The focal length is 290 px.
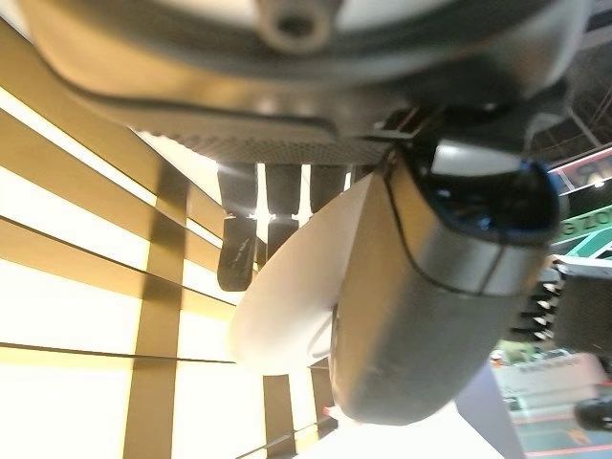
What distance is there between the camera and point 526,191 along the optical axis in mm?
53

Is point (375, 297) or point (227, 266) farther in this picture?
point (227, 266)

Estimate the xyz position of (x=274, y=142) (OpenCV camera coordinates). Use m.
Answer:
(-0.011, -0.026, 0.074)

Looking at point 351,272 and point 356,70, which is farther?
point 351,272

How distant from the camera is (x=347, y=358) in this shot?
78 mm

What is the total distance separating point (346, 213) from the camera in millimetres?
81

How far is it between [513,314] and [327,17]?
0.200ft

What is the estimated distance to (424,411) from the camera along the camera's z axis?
0.078 m

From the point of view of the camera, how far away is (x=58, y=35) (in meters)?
0.041

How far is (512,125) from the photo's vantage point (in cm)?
5.3

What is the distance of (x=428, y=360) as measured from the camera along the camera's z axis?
0.062 meters

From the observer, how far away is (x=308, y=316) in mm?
93

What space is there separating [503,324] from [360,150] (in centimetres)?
5.0

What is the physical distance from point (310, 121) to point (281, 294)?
0.052 meters

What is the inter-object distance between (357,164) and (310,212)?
0.154ft

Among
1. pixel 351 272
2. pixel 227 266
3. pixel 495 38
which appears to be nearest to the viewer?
pixel 495 38

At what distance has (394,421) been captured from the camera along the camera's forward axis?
84mm

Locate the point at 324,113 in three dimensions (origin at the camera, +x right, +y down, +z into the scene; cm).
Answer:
(0.1, -2.7, 6.0)

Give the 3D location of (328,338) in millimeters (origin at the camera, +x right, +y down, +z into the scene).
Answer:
(3, 31, 95)

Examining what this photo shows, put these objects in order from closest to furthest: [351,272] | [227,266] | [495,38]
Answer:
[495,38]
[351,272]
[227,266]

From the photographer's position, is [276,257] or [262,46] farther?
[276,257]

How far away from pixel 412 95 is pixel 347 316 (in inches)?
2.10

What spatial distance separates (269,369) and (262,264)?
0.057 m
